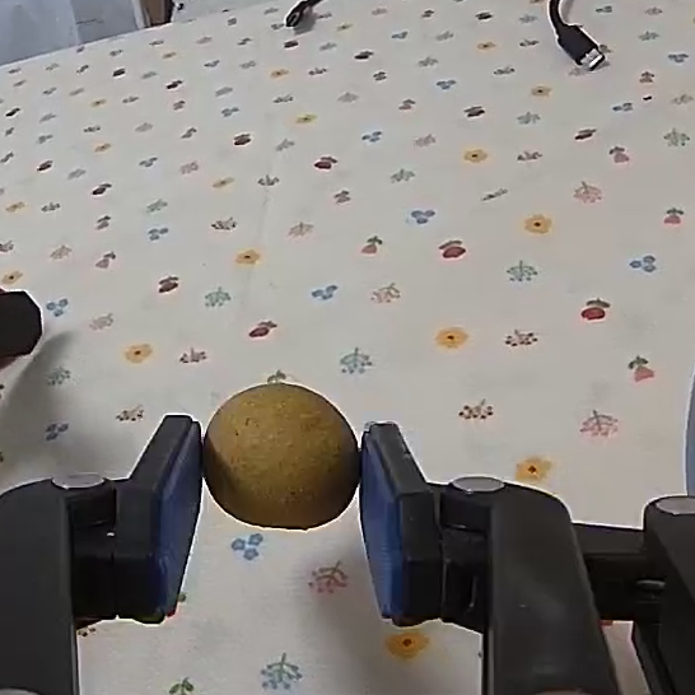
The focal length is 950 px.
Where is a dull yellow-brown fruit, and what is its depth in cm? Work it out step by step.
Location: (276, 443)
Endpoints: (280, 383), (280, 527)
Span in the image = 527 - 383 = 144 px
Actual span ≈ 2.1 cm
Distance = focal length * actual span / span in the image = 950 * 2.1 / 144 = 13.9 cm
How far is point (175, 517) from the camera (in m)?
0.107
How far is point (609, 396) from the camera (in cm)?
20.5
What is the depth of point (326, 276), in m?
0.273
